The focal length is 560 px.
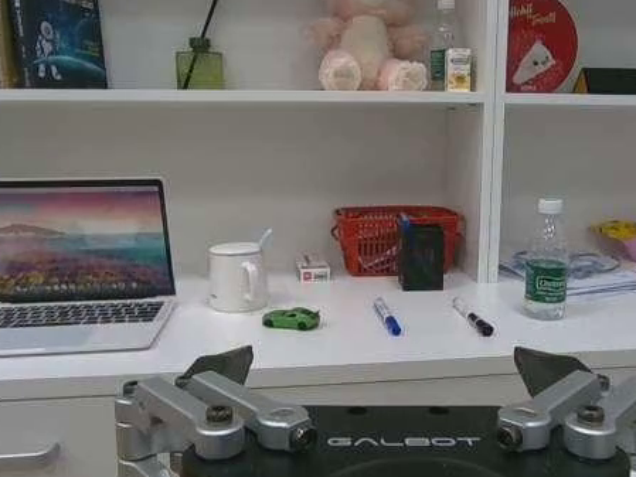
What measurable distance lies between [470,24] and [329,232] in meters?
0.507

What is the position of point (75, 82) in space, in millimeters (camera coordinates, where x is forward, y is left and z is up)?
(1036, 440, 285)

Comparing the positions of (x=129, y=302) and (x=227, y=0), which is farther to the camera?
(x=227, y=0)

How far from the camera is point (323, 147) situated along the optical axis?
117.6 cm

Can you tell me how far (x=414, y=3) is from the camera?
43.26 inches

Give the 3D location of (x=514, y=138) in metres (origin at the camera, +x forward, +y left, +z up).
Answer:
(1.194, -0.436, 0.223)

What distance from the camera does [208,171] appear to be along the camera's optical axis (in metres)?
1.175

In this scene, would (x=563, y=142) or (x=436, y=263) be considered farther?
(x=563, y=142)

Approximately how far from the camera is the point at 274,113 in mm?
1158

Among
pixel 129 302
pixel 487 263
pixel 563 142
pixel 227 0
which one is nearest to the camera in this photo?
pixel 129 302

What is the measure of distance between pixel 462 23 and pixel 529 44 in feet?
0.520

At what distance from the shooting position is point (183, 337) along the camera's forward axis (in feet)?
2.498

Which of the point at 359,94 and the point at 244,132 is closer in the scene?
the point at 359,94

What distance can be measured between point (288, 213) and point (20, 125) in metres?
0.560

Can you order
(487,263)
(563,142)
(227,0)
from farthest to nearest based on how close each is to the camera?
1. (563,142)
2. (227,0)
3. (487,263)

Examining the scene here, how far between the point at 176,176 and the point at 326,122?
1.083 feet

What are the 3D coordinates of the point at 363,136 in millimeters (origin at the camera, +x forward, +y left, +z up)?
(1176, -98, 218)

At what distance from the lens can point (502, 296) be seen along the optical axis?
0.919 meters

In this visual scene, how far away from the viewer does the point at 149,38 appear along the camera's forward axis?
44.07 inches

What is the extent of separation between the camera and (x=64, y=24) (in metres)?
1.014

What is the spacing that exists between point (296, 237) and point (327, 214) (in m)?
0.083

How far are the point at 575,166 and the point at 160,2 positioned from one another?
0.949 m

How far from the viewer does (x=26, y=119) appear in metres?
1.141
